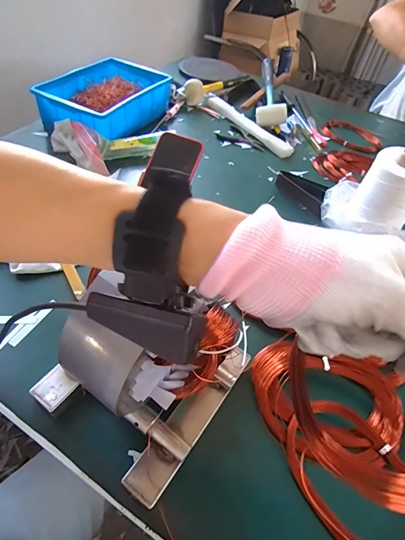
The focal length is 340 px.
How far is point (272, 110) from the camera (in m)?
0.893
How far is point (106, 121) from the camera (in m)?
0.785
